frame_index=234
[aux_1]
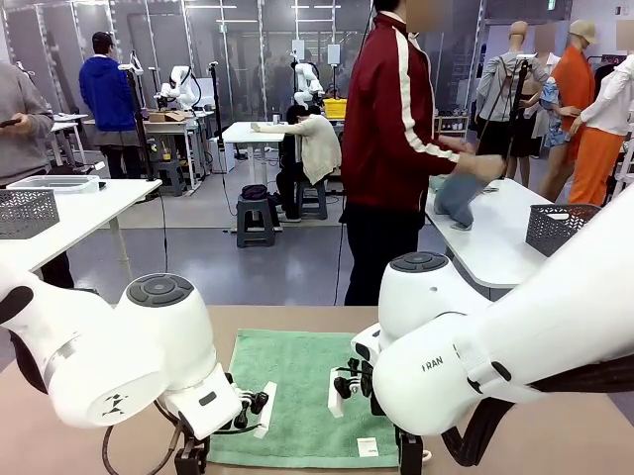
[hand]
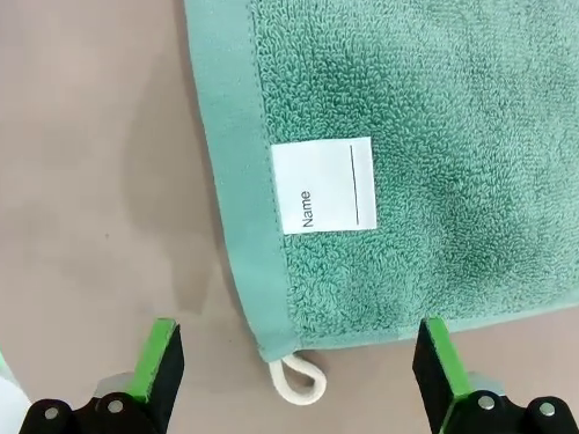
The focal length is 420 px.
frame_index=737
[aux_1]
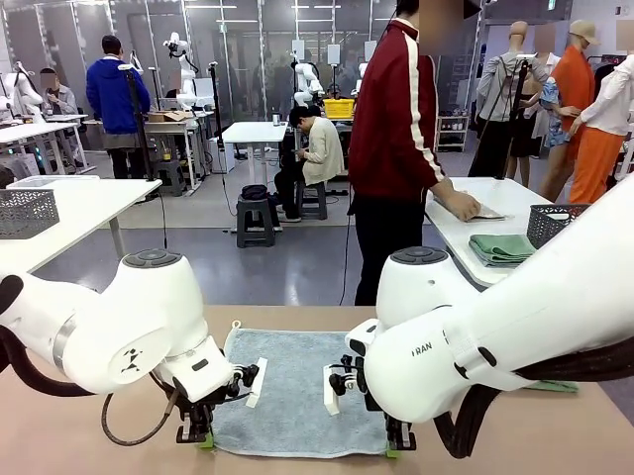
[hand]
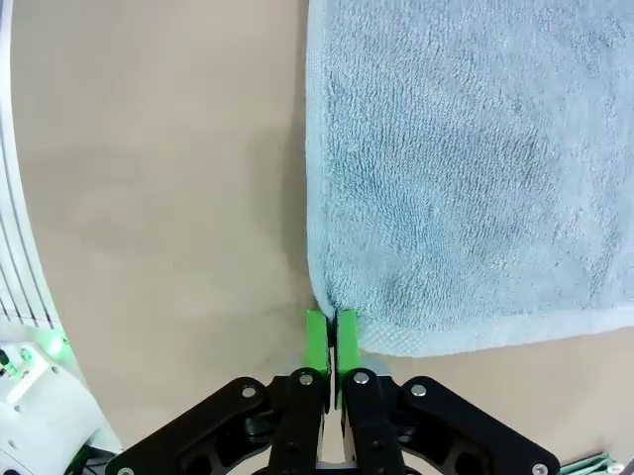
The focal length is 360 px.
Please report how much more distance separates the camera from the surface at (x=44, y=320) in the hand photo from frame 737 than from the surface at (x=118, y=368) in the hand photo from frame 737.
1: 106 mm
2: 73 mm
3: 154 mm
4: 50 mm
3

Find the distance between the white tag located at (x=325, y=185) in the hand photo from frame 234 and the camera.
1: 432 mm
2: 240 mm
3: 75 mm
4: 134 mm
4

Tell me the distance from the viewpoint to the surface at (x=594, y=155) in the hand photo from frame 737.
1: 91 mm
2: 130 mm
2

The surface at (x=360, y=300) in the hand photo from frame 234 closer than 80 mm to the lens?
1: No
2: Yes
1

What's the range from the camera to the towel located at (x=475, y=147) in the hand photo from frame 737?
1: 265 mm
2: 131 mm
2

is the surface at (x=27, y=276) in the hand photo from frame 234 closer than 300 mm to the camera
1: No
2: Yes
2

